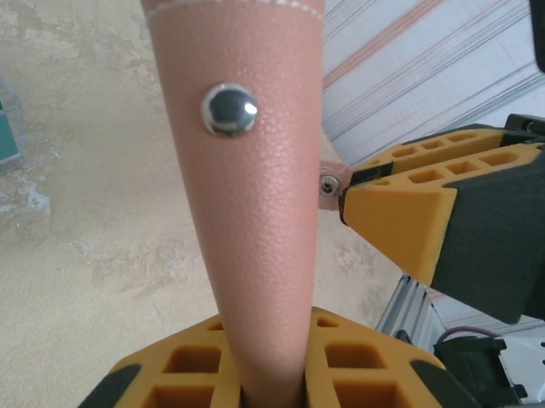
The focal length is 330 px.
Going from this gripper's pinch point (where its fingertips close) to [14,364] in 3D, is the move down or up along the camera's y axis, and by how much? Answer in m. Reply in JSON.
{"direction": "down", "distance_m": 0.058}

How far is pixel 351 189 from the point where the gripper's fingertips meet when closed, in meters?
0.058

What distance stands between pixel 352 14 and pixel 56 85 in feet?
2.048

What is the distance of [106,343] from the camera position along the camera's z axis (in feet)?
0.736

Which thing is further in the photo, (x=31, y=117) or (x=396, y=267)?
(x=396, y=267)

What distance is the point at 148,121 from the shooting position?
344 millimetres

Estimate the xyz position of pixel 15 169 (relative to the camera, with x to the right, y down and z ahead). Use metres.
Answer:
(-0.178, -0.023, 0.230)

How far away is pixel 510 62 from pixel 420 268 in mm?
663

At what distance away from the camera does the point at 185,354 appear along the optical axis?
7.1cm

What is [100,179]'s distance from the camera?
27.6 cm

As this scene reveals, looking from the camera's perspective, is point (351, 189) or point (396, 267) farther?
point (396, 267)

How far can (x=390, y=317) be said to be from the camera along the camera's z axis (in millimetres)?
556

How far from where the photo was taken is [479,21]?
593 mm

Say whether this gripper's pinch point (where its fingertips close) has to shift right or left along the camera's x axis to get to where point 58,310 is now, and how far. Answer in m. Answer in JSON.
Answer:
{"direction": "left", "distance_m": 0.137}

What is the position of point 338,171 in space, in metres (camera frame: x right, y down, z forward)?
(0.028, -0.013, 0.136)

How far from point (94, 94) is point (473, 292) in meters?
0.331

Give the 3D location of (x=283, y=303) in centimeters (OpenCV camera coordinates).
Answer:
(0.2, 1.5, 5.0)

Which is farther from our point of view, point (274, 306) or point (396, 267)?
point (396, 267)

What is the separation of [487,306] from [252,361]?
9.6cm

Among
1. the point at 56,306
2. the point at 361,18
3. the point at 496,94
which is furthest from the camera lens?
the point at 361,18

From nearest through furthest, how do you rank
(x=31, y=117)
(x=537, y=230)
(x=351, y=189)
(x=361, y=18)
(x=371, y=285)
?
1. (x=537, y=230)
2. (x=351, y=189)
3. (x=31, y=117)
4. (x=371, y=285)
5. (x=361, y=18)

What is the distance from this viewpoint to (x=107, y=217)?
26.6 cm

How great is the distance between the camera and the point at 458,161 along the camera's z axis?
0.385 feet

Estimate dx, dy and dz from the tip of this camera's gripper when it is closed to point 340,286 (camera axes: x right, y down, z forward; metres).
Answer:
(0.102, 0.088, 0.387)

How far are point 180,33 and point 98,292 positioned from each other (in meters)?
0.241

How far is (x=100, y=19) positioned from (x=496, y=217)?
41.3 cm

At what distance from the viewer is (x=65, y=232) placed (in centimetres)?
23.7
